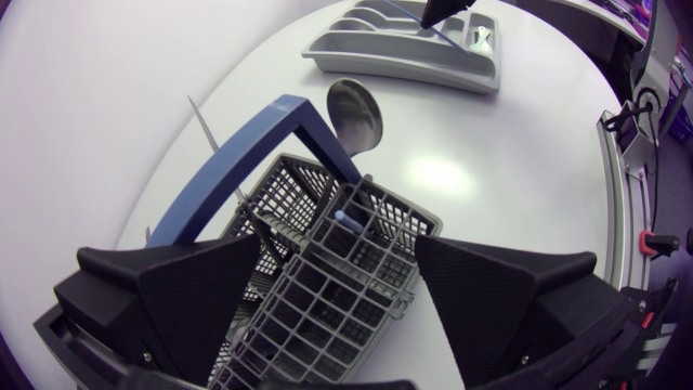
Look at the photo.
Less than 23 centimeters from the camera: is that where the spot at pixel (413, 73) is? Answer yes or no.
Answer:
no
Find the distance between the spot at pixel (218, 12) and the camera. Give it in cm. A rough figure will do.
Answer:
53 centimeters
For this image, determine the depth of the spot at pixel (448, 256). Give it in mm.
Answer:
76 millimeters
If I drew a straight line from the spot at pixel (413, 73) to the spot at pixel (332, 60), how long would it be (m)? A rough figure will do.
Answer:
0.15 meters
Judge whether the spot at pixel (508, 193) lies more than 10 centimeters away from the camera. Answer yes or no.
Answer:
yes
